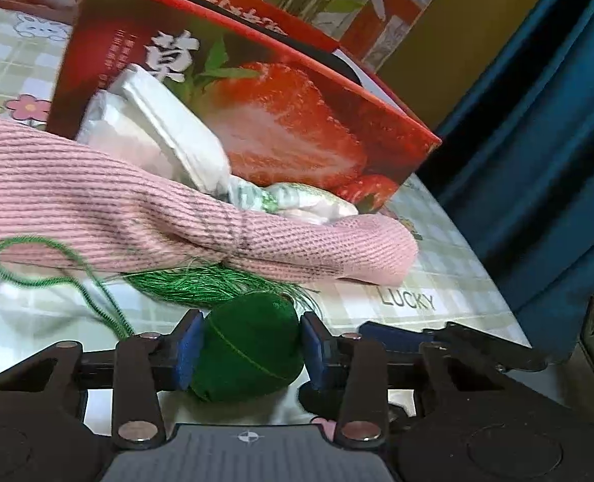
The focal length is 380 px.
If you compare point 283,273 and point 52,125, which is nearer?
point 52,125

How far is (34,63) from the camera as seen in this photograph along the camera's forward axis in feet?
0.837

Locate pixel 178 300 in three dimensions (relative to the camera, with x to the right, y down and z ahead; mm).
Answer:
(-62, 32, 192)

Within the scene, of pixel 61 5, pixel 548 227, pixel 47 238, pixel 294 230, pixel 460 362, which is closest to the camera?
pixel 460 362

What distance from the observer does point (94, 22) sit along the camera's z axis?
0.502ft

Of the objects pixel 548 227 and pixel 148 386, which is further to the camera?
pixel 548 227

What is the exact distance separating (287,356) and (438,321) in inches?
10.29

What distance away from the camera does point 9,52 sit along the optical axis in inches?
9.53

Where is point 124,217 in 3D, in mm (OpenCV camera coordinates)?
(-82, -11, 167)

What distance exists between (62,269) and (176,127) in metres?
0.097

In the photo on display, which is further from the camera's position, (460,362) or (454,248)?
(454,248)

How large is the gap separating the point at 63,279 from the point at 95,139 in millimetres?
71

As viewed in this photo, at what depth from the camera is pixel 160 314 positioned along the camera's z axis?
0.597 feet

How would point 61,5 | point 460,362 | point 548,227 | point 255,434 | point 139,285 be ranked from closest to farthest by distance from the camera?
point 255,434 < point 460,362 < point 139,285 < point 61,5 < point 548,227

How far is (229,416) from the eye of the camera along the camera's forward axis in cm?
15.7

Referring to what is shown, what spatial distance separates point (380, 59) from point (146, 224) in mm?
619

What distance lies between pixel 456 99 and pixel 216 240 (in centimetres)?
80.2

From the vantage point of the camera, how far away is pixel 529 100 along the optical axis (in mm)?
696

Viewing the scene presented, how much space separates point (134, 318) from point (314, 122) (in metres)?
0.174

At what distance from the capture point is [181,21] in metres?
0.172

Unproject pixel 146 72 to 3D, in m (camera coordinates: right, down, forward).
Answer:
(-0.080, -0.092, 0.178)

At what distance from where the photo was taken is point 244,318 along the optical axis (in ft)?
0.440

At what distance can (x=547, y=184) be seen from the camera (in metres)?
0.542
